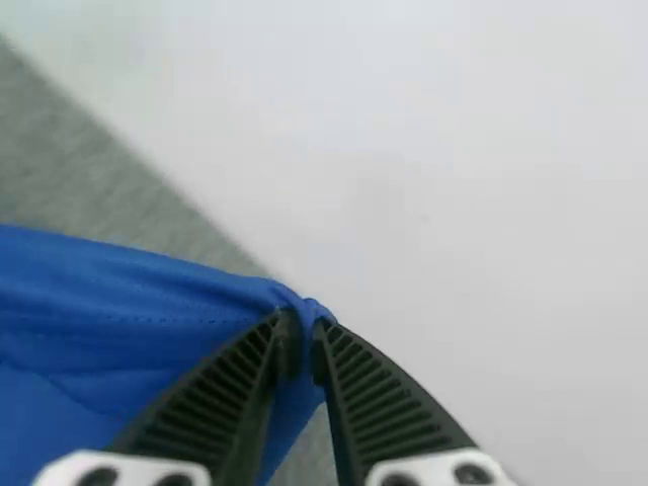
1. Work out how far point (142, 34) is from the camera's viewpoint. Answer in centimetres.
37.8 cm
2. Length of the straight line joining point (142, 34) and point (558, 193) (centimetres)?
35.1 cm
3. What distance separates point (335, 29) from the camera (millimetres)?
364 mm
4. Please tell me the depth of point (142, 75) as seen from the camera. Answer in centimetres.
37.6 cm
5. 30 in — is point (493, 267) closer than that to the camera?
yep
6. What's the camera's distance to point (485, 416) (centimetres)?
35.6 cm
